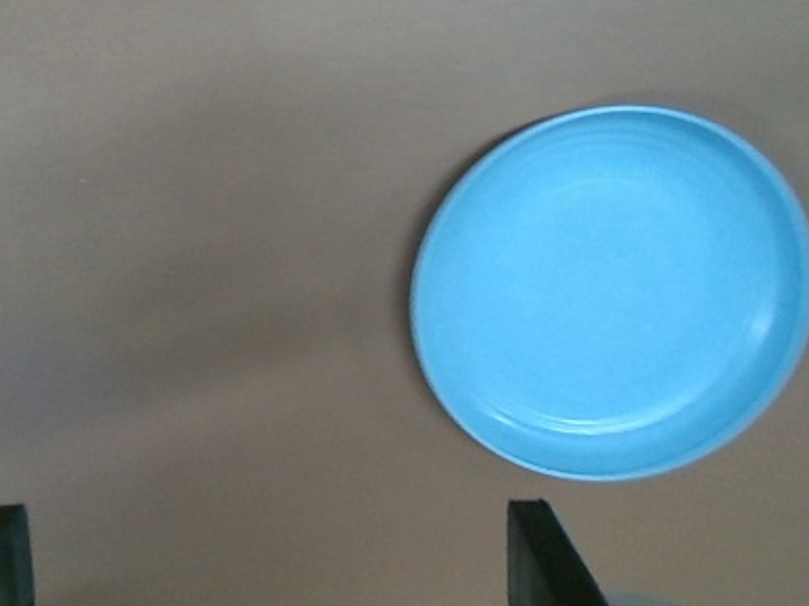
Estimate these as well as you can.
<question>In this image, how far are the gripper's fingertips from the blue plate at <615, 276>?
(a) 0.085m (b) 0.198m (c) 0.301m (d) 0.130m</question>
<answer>(c) 0.301m</answer>
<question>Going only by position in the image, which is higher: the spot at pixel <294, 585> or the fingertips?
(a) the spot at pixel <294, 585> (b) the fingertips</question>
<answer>(b) the fingertips</answer>
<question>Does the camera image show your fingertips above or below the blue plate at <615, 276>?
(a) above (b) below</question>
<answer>(b) below</answer>
